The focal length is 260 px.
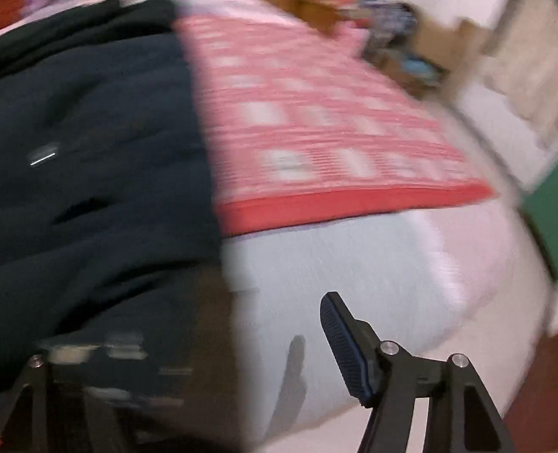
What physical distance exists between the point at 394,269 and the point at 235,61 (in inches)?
13.64

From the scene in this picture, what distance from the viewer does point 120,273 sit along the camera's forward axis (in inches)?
4.25

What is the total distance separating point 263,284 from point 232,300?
0.023 meters

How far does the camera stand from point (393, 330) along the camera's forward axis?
170 millimetres

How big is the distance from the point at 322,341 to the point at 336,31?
8.234 ft

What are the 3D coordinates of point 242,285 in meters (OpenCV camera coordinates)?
(-0.022, 0.035, 0.153)

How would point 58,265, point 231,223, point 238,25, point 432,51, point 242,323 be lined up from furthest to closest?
point 432,51 > point 238,25 > point 231,223 > point 242,323 > point 58,265

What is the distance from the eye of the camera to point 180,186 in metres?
0.144

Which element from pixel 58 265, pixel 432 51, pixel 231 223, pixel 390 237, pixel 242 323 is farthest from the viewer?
pixel 432 51

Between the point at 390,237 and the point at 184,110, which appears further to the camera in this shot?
the point at 390,237

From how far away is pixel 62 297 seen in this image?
0.089 meters

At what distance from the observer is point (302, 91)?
319 millimetres

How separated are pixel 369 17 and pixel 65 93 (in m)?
2.785

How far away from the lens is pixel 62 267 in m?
0.094

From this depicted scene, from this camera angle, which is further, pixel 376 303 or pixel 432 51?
pixel 432 51

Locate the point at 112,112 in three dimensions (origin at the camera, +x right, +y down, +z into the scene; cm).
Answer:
(-12.4, -8.8, 15.5)

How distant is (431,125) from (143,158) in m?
0.527

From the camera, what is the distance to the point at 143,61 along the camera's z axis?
0.685 feet

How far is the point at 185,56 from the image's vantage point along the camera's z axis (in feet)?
0.781

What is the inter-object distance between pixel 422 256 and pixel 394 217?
0.045m

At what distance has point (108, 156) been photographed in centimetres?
13.3

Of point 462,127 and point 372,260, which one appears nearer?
point 372,260

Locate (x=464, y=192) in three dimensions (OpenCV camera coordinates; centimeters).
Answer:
(28.6, -5.1, 32.6)
